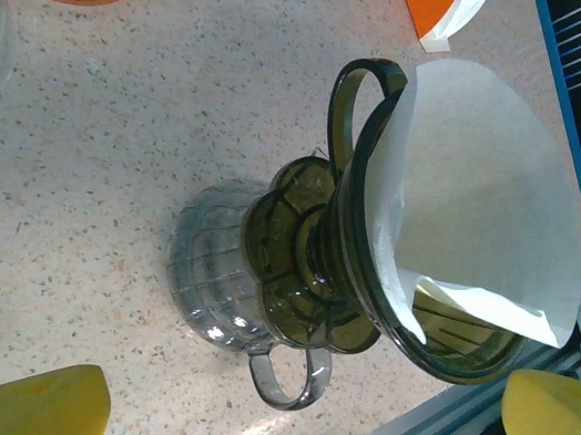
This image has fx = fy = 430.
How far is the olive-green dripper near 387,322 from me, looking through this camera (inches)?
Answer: 5 in
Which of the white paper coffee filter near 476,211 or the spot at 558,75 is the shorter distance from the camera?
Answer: the white paper coffee filter near 476,211
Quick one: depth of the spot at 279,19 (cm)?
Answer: 35 cm
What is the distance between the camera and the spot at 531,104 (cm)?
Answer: 58 cm
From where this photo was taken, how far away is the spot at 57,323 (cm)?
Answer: 23 cm
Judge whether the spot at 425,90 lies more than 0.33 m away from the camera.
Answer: no
